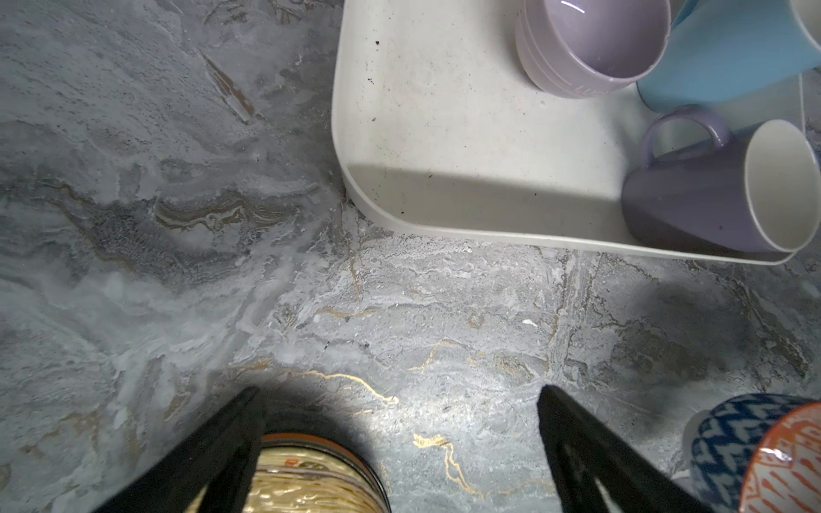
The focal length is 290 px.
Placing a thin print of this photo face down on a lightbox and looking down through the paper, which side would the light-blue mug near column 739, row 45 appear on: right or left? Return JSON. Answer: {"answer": "left"}
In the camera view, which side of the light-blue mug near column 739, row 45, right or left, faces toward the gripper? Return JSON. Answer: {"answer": "left"}
